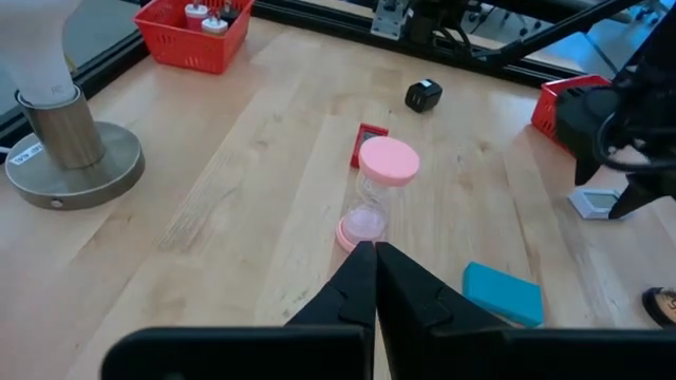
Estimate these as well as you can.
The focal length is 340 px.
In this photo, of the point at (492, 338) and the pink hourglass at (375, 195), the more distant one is the pink hourglass at (375, 195).
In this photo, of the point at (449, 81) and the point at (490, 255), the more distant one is the point at (449, 81).
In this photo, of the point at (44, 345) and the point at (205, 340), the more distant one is the point at (44, 345).
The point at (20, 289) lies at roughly 231 millimeters from the camera.
